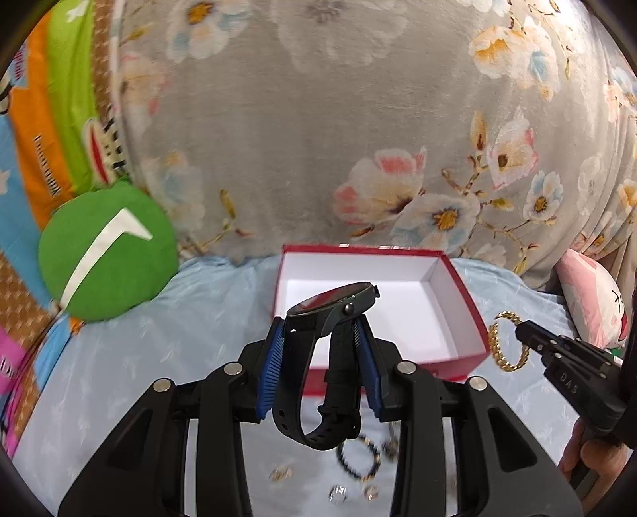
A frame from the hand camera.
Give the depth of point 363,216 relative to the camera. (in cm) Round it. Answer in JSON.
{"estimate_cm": 50}
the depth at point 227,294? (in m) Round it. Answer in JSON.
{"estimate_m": 0.46}
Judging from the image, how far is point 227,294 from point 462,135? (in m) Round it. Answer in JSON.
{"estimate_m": 0.56}
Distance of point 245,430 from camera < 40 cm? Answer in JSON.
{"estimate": true}
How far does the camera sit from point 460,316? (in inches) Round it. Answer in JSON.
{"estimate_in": 15}
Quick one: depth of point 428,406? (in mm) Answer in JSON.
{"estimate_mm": 54}
